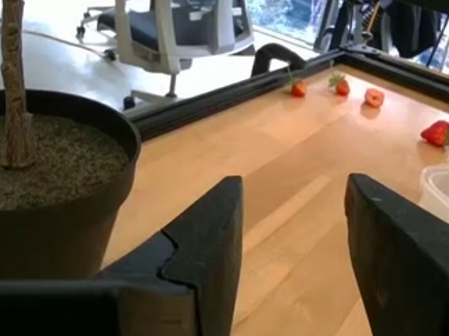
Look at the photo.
**Work out how far left or right the black plant pot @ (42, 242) is from the claw. Use centimetres.**
Left 10.8 cm.

**image from the wrist: is it up or down to get on the black plant pot**
Down.

**Estimate the distance between the camera and the black plant pot. Use centimetres.**
20.6 cm.

